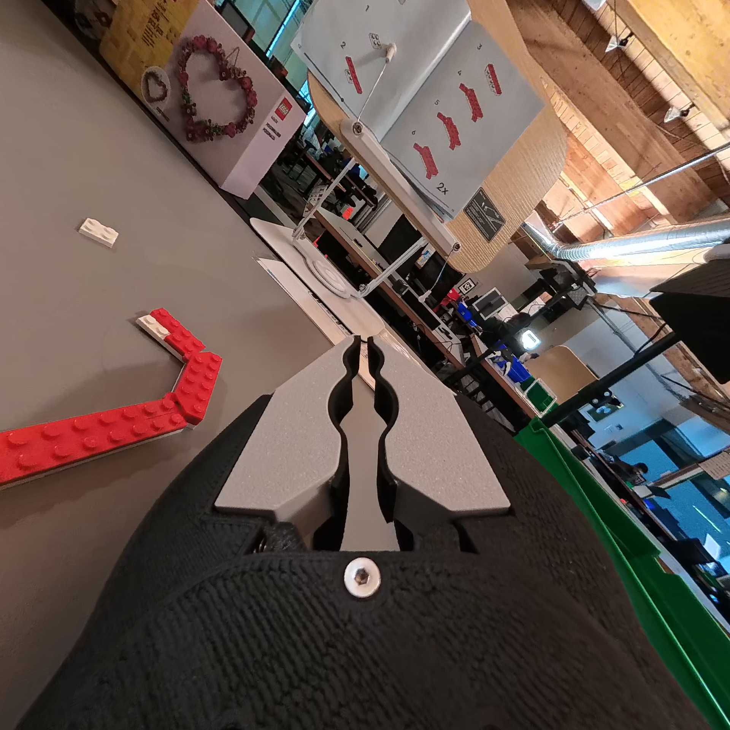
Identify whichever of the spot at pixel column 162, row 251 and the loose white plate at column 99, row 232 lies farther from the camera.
spot at pixel column 162, row 251
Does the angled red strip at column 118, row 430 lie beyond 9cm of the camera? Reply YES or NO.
YES
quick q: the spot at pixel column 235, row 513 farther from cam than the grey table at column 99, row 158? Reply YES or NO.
NO
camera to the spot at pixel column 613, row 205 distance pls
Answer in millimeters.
4525
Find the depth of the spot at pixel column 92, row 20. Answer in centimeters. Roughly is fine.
41
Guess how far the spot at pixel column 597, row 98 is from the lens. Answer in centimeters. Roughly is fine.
333
